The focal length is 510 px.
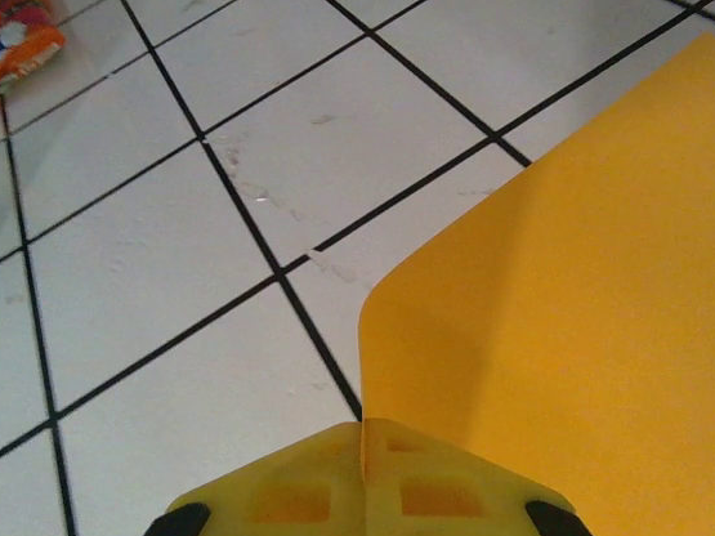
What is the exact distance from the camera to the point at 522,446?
0.448ft

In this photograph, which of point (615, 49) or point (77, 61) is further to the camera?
point (77, 61)

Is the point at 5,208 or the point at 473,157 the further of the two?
the point at 5,208

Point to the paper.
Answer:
[584, 321]

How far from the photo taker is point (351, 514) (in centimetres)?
6.1

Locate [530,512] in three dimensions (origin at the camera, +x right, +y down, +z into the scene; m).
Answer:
(0.021, 0.029, 0.061)

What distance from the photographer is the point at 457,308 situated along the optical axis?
0.163 metres

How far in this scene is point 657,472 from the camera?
12.6 cm

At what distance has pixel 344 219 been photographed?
19.9 centimetres

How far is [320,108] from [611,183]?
0.130 m

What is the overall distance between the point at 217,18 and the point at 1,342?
21.4 cm

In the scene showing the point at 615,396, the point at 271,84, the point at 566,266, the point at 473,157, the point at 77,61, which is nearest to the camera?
the point at 615,396

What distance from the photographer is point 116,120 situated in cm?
27.7

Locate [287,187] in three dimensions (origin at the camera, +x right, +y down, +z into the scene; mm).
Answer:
(-30, -34, 216)

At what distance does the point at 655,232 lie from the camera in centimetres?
15.5

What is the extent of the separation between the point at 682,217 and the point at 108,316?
0.689 feet

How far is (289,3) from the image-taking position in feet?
0.954

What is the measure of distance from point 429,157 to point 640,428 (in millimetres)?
121
